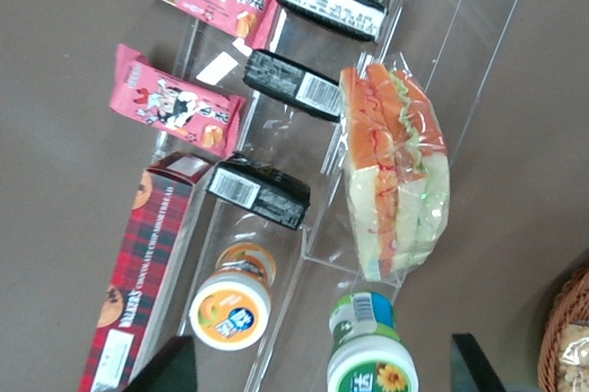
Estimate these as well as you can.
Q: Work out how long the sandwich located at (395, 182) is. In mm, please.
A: 140 mm
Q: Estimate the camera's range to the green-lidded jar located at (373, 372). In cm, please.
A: 25.6 cm
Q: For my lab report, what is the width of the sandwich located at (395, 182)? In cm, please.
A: 4.9 cm
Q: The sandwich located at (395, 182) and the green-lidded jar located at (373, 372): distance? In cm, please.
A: 12.2 cm
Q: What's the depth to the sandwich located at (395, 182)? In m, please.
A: 0.207 m
